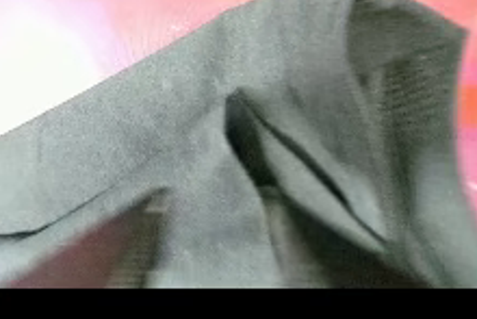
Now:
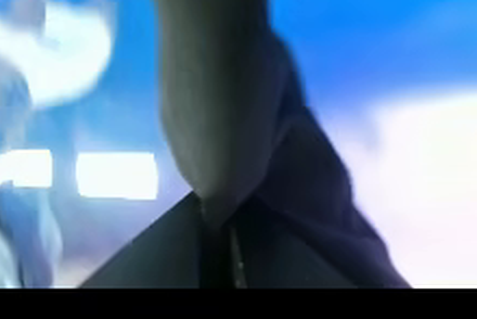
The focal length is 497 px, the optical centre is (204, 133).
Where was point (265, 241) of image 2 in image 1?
on the gripper
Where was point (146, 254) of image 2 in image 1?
on the gripper
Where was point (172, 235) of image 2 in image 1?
on the gripper
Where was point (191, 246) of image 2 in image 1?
on the gripper
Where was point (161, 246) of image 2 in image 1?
on the gripper
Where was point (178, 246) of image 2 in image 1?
on the gripper
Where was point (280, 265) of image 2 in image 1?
on the gripper
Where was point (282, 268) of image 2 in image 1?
on the gripper
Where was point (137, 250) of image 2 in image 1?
on the gripper
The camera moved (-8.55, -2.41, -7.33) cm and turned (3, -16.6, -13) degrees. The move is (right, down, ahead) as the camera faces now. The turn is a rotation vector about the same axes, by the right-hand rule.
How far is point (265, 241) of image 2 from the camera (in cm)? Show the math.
Same point in image 1: it moves with the camera, so can't triangulate
Depth by eye ≈ 12.0 cm
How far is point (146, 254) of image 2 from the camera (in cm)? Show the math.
Same point in image 1: it moves with the camera, so can't triangulate
Depth by eye ≈ 11.4 cm
